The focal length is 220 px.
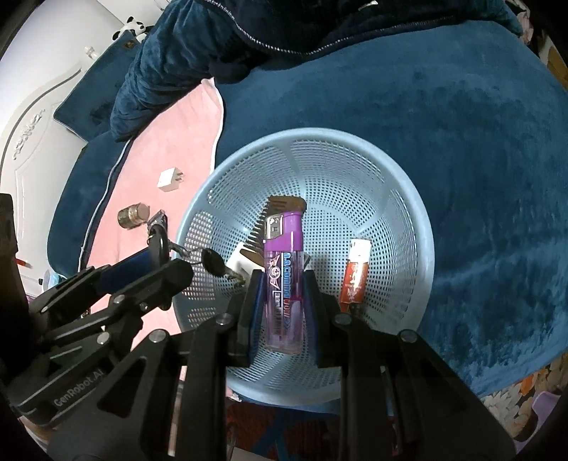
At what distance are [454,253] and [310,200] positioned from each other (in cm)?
17.6

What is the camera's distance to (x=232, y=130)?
0.383 m

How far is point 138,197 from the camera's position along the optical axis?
1.498 feet

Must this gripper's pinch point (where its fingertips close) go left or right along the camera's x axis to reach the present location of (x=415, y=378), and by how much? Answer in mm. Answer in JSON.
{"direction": "right", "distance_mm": 39}

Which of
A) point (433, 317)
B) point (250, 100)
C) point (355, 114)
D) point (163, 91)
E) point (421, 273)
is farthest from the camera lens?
point (163, 91)

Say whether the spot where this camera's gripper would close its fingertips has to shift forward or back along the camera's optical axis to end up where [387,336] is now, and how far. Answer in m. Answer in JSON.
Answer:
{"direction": "back", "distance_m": 0.061}

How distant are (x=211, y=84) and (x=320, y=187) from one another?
1.664 feet

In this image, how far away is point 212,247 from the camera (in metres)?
0.265

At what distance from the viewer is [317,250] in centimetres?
23.6

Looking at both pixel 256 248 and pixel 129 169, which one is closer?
pixel 256 248

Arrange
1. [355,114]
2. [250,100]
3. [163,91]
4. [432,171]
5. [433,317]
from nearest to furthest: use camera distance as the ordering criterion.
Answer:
[433,317] → [432,171] → [355,114] → [250,100] → [163,91]

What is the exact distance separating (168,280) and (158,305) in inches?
0.63

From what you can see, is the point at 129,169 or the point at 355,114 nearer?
the point at 355,114

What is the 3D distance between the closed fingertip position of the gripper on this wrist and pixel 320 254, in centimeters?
11.3

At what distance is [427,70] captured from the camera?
0.238 metres

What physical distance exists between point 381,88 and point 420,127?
0.104 metres

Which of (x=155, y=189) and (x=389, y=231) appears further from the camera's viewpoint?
(x=155, y=189)

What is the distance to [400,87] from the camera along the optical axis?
0.828 feet

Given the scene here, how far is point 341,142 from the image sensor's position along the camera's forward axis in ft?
0.606

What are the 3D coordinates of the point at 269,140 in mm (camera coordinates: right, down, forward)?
(-11, -92, 222)

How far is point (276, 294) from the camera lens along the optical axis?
0.359 feet

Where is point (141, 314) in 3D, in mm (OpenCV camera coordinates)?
(-70, 44, 87)

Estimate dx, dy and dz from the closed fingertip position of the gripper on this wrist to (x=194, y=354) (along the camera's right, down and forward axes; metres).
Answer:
(-0.029, 0.005, -0.072)

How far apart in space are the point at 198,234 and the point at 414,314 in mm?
236

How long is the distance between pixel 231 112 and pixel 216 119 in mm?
38

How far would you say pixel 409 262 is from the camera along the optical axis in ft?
0.478

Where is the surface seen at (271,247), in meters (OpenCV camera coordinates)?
(-0.005, 0.011, 0.116)
